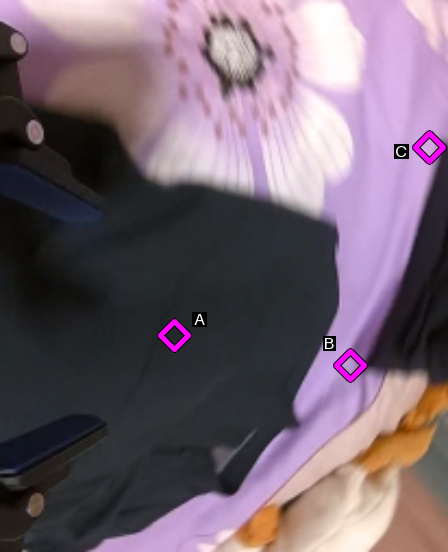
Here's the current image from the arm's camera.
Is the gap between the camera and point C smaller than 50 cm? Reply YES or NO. YES
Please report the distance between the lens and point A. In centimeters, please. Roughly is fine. 22 cm
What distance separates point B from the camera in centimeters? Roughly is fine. 41 cm
